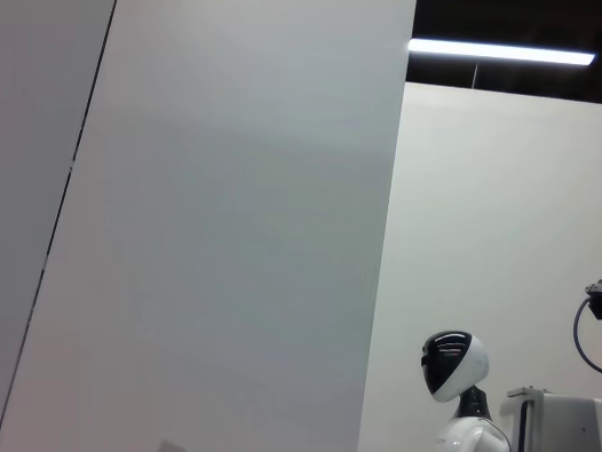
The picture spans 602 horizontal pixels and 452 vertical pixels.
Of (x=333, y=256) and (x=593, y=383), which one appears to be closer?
(x=333, y=256)

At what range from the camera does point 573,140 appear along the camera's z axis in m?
3.09

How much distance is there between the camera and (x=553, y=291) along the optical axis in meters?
2.87

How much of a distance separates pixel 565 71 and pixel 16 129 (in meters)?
3.90

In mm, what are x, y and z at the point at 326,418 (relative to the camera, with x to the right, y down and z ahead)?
(28, 213, 774)

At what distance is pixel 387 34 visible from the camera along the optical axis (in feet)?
3.01

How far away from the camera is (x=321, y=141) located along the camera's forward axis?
0.87 metres

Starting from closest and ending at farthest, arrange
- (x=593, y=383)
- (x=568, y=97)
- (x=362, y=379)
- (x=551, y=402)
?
(x=362, y=379) < (x=551, y=402) < (x=593, y=383) < (x=568, y=97)

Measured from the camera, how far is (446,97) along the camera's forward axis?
314.6 centimetres

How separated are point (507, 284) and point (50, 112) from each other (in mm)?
2379

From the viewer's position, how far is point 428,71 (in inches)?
161.21

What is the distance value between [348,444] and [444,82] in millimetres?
3564

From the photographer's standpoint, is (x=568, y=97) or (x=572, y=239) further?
(x=568, y=97)

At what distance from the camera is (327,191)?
853mm

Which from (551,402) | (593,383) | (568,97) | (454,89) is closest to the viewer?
(551,402)

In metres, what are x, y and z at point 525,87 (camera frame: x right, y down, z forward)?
(1.289, -0.796, 4.076)

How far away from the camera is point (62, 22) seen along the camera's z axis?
81.1cm

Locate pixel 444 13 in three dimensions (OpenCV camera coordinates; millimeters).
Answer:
(776, -1154, 3829)

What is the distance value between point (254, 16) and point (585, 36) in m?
3.32

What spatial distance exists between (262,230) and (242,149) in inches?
4.38

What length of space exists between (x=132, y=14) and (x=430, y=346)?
1442 mm

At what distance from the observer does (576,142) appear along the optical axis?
10.124ft

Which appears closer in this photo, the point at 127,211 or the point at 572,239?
the point at 127,211
